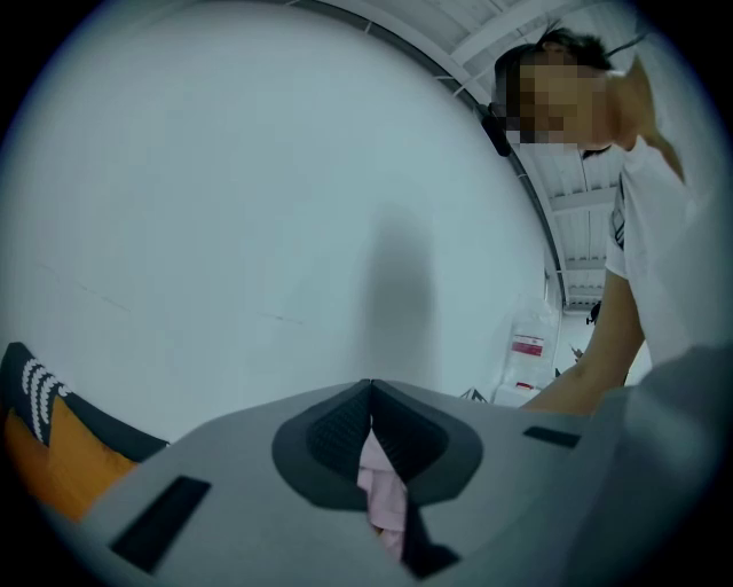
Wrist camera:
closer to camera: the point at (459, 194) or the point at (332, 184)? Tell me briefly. The point at (332, 184) is the nearer one.
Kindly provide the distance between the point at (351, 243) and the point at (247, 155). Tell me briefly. Estimated: 35.5 centimeters.
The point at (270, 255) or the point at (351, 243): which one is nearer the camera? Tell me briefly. Looks like the point at (270, 255).
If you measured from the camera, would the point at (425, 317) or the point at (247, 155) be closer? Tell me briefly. The nearer one is the point at (247, 155).
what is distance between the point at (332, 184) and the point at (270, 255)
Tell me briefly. Close to 24.4 centimeters.
